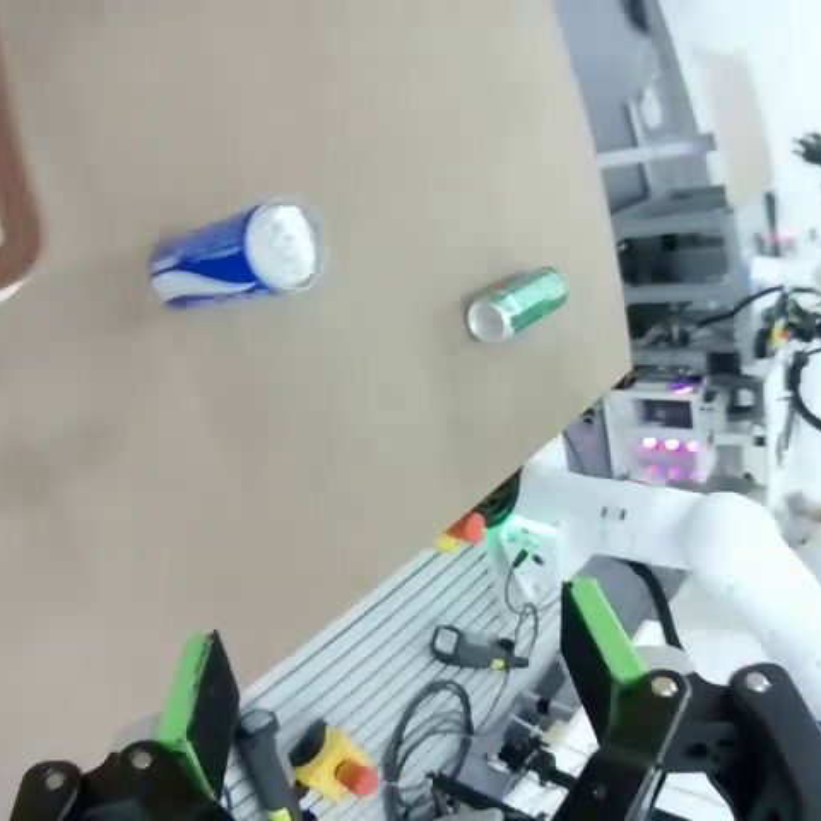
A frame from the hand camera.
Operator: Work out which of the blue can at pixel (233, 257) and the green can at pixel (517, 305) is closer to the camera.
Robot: the blue can
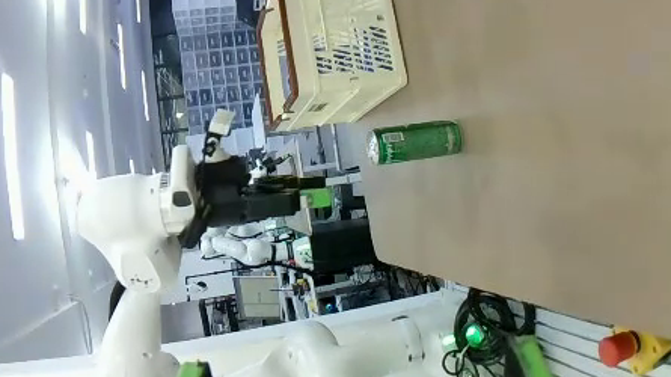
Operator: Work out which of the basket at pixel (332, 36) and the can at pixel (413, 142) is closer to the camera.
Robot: the can
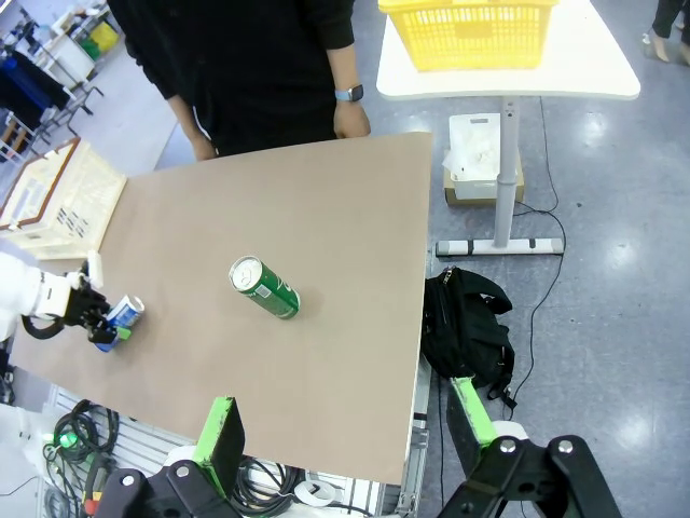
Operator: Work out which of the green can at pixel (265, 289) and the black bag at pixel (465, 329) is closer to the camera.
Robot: the green can
